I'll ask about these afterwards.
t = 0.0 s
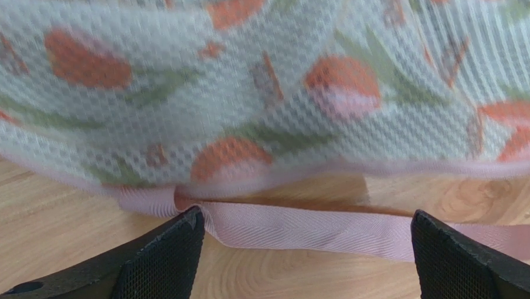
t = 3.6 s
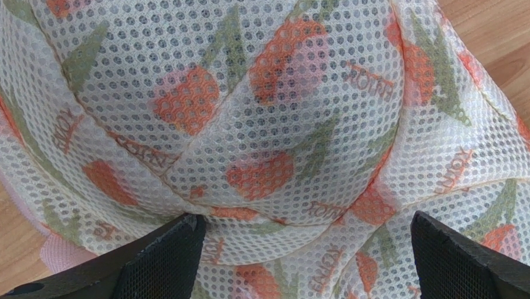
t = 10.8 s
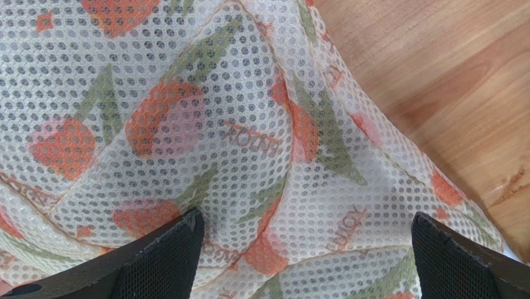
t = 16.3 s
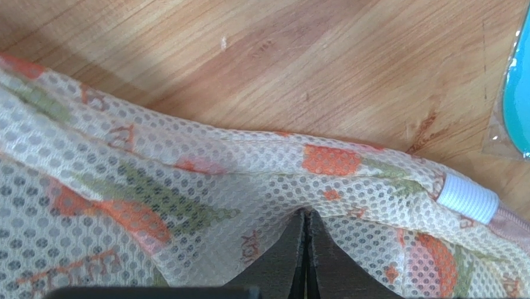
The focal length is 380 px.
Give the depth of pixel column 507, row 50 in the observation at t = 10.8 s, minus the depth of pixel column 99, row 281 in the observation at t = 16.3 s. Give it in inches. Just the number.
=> 0.9
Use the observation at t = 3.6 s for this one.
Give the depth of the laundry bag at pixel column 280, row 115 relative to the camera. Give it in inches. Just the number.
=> 4.7
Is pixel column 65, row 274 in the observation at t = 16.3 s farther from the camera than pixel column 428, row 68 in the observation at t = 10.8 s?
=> no
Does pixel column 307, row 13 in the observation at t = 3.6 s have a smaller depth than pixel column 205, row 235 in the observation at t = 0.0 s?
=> yes
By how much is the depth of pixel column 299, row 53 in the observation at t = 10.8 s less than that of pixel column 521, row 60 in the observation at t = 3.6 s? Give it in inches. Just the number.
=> 2.1
